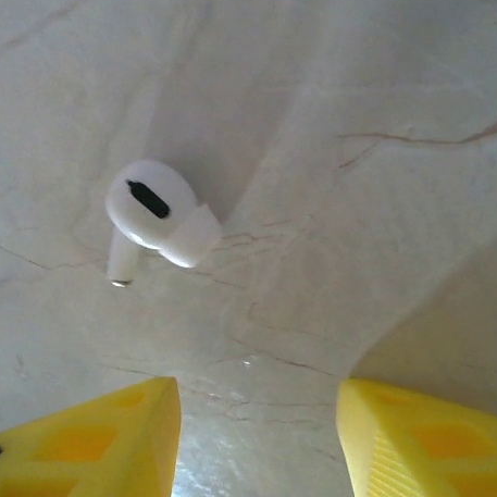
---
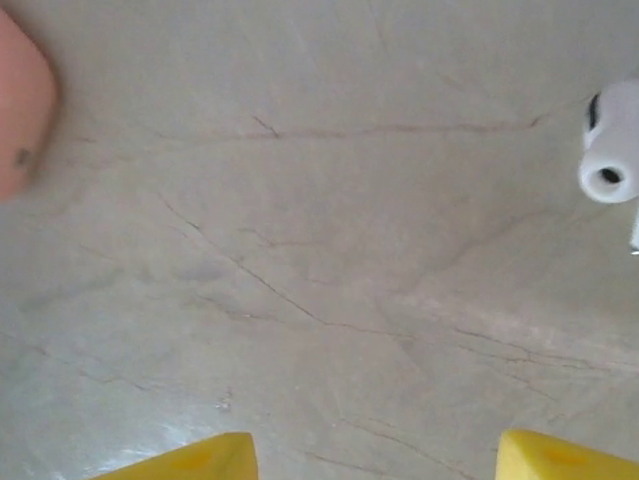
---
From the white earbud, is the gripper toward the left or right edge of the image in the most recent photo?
Left
